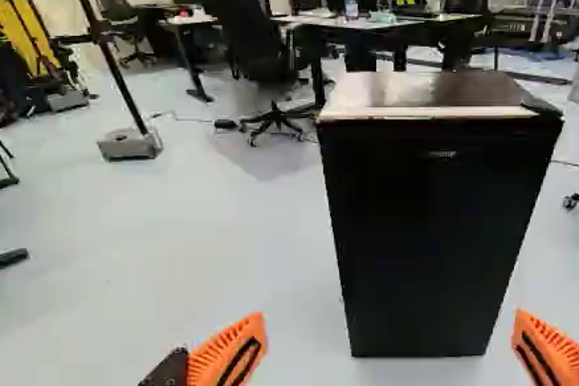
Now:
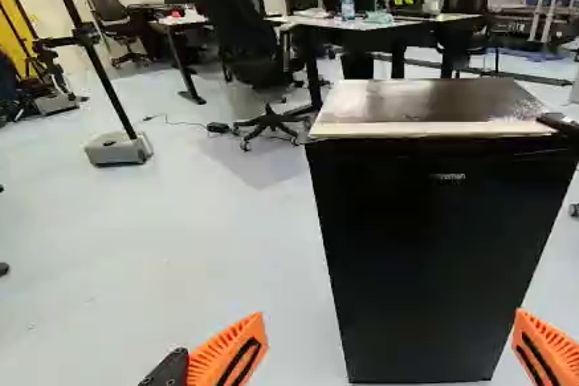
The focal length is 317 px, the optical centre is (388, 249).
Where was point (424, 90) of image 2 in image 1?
[423, 80]
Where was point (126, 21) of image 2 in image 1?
[134, 21]
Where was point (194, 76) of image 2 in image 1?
[201, 74]
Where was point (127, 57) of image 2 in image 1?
[135, 56]
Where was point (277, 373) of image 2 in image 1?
[285, 348]
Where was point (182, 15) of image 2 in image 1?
[190, 15]
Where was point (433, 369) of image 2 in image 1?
[431, 343]
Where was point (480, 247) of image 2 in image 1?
[471, 222]
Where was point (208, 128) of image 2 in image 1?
[216, 124]
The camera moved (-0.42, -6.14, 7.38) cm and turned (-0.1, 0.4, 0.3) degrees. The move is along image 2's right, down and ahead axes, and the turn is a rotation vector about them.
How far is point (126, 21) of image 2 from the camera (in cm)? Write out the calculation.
Match in image 1: (134, 21)
Lens distortion: too large to triangulate
Estimated depth ≈ 488.6 cm
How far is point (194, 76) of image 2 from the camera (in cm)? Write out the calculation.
Match in image 1: (201, 74)
Lens distortion: small
Corrected for the turn = (201, 74) rotated by (0.1, -0.4, -0.3) degrees = (197, 74)
Disparity in x = 197 - 194 = 3 px, too small to triangulate
Estimated depth ≈ 458.0 cm
